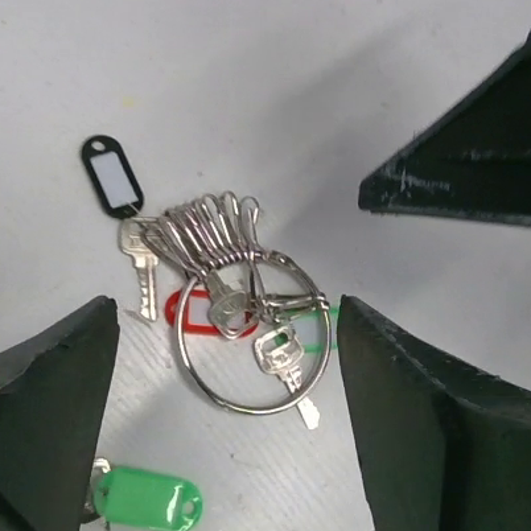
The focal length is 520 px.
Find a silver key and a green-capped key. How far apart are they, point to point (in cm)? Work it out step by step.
Silver key: pixel (144, 259), depth ≈ 25.9 cm
Green-capped key: pixel (147, 499), depth ≈ 22.2 cm
Gap in the image plane ≈ 10.3 cm
Depth gap = 25.9 − 22.2 = 3.7 cm
Straight-line distance = √(gap in the image plane² + depth gap²) = √(10.3² + 3.7²) = 10.9 cm
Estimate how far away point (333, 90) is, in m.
0.332
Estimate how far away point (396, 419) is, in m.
0.099
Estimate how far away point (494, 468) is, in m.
0.063
